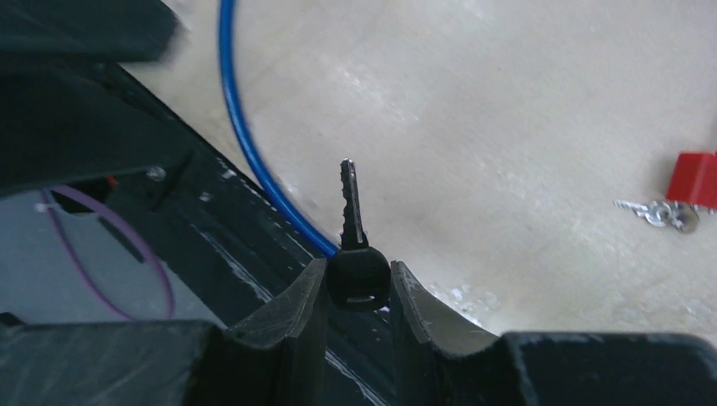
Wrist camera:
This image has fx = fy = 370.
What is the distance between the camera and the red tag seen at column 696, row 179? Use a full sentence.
The red tag seen at column 696, row 179 lies at roughly 21.0 centimetres from the camera.
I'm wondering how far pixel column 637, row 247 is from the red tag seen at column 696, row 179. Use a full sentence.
Pixel column 637, row 247 lies at a distance from the red tag seen at column 696, row 179 of about 5.5 centimetres.
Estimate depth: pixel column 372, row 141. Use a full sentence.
Looking through the camera, pixel column 372, row 141 is about 28.7 centimetres away.
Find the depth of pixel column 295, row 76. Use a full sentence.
From the viewpoint of this photo, pixel column 295, row 76 is 30.2 centimetres away.
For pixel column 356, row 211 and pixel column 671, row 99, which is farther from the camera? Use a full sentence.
Given pixel column 356, row 211 and pixel column 671, row 99, the farther one from the lens is pixel column 671, row 99.
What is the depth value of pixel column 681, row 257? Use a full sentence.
The camera sees pixel column 681, row 257 at a depth of 23.8 centimetres.
